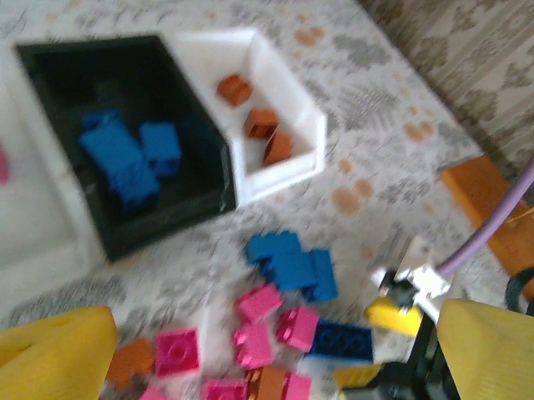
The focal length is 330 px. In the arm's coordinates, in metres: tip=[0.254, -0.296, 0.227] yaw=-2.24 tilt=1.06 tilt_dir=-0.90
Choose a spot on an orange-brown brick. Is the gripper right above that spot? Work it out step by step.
Orange-brown brick: pixel (132, 358)
Spot straight below the gripper: (183, 371)
Gap right in the image ≈ -0.037 m
Gap up in the image ≈ 0.006 m
Image right, in the arm's axes = (cos(yaw), sin(yaw)) = (cos(-2.24), sin(-2.24)) = (-0.620, -0.784)
Image up, in the arm's axes = (-sin(yaw), cos(yaw)) = (0.784, -0.620)
Move = gap right × image right + gap up × image up = -0.037 × (-0.620, -0.784) + 0.006 × (0.784, -0.620) = (0.028, 0.025) m
Goal = tip + move = (0.254, -0.296) + (0.028, 0.025) = (0.282, -0.271) m
Length of the move = √(0.028² + 0.025²) = 0.038 m
Lined up (within 0.02 m)? 0.038 ≥ 0.02, so no
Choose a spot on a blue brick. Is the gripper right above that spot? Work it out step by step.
Blue brick: pixel (344, 342)
Spot straight below the gripper: (183, 371)
Gap right in the image ≈ 0.142 m
Gap up in the image ≈ 0.027 m
Image right, in the arm's axes = (cos(yaw), sin(yaw)) = (cos(-2.24), sin(-2.24)) = (-0.620, -0.784)
Image up, in the arm's axes = (-sin(yaw), cos(yaw)) = (0.784, -0.620)
Move = gap right × image right + gap up × image up = 0.142 × (-0.620, -0.784) + 0.027 × (0.784, -0.620) = (-0.067, -0.128) m
Goal = tip + move = (0.254, -0.296) + (-0.067, -0.128) = (0.187, -0.424) m
Length of the move = √((-0.067)² + (-0.128)²) = 0.144 m
Lined up (within 0.02 m)? 0.144 ≥ 0.02, so no
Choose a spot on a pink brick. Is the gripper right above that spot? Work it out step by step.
Pink brick: pixel (297, 322)
Spot straight below the gripper: (183, 371)
Gap right in the image ≈ 0.090 m
Gap up in the image ≈ 0.038 m
Image right, in the arm's axes = (cos(yaw), sin(yaw)) = (cos(-2.24), sin(-2.24)) = (-0.620, -0.784)
Image up, in the arm's axes = (-sin(yaw), cos(yaw)) = (0.784, -0.620)
Move = gap right × image right + gap up × image up = 0.090 × (-0.620, -0.784) + 0.038 × (0.784, -0.620) = (-0.026, -0.094) m
Goal = tip + move = (0.254, -0.296) + (-0.026, -0.094) = (0.228, -0.390) m
Length of the move = √((-0.026)² + (-0.094)²) = 0.098 m
Lined up (within 0.02 m)? 0.098 ≥ 0.02, so no
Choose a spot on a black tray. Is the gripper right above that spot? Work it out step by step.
Black tray: pixel (130, 75)
Spot straight below the gripper: (183, 371)
Gap right in the image ≈ -0.091 m
Gap up in the image ≈ 0.257 m
Image right, in the arm's axes = (cos(yaw), sin(yaw)) = (cos(-2.24), sin(-2.24)) = (-0.620, -0.784)
Image up, in the arm's axes = (-sin(yaw), cos(yaw)) = (0.784, -0.620)
Move = gap right × image right + gap up × image up = -0.091 × (-0.620, -0.784) + 0.257 × (0.784, -0.620) = (0.258, -0.088) m
Goal = tip + move = (0.254, -0.296) + (0.258, -0.088) = (0.512, -0.384) m
Length of the move = √(0.258² + (-0.088)²) = 0.273 m
Lined up (within 0.02 m)? 0.273 ≥ 0.02, so no
